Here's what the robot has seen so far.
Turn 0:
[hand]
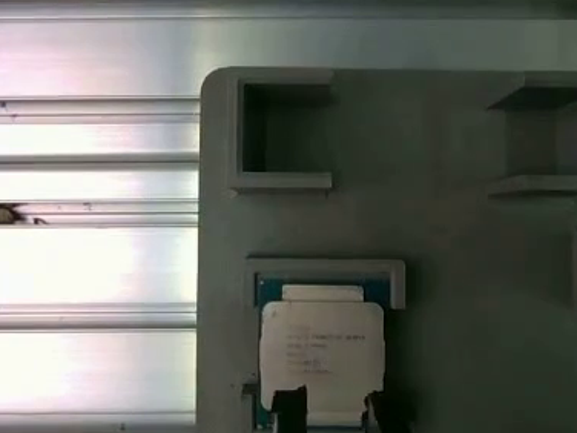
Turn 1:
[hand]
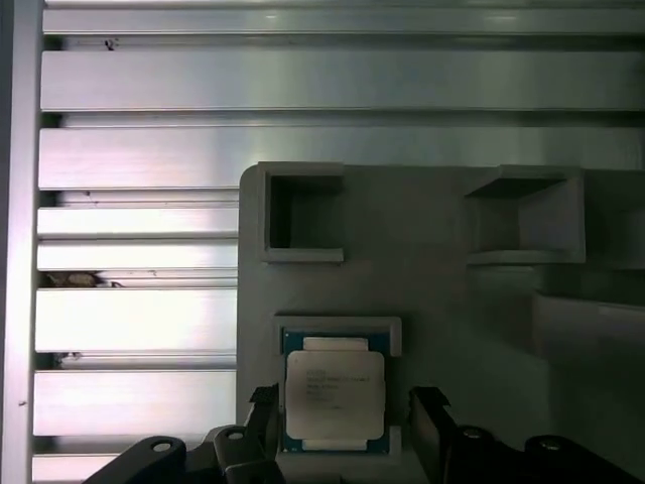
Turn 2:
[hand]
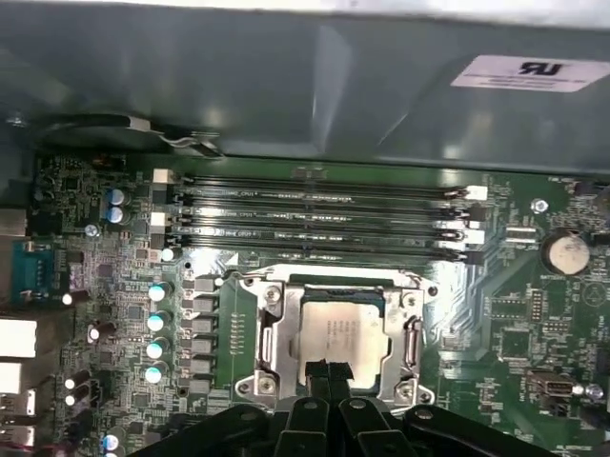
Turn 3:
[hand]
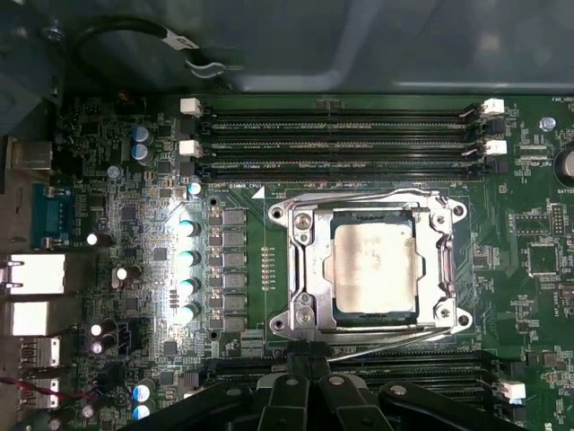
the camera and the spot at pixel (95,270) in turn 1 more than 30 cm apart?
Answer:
nope
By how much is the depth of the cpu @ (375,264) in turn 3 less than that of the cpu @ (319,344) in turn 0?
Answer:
3.8 cm
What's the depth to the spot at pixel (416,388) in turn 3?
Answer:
10.9 cm
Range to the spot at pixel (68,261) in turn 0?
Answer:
23.5 cm
